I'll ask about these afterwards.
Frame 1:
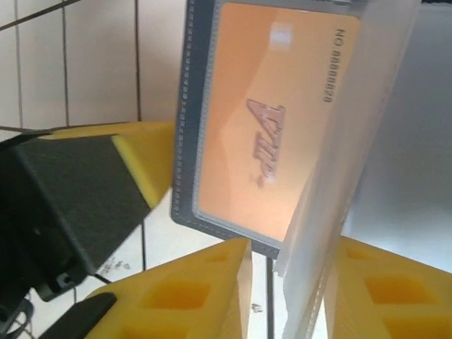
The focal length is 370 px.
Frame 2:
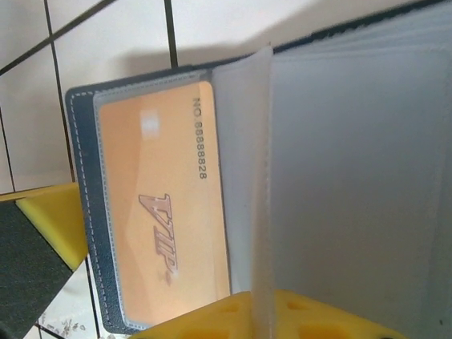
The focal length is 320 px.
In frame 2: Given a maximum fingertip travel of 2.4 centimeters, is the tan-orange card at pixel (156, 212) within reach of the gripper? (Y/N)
N
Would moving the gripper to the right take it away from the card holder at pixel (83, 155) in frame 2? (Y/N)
Y
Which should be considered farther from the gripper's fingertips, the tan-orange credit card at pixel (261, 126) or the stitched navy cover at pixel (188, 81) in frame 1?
stitched navy cover
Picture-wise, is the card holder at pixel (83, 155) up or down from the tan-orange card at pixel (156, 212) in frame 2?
up
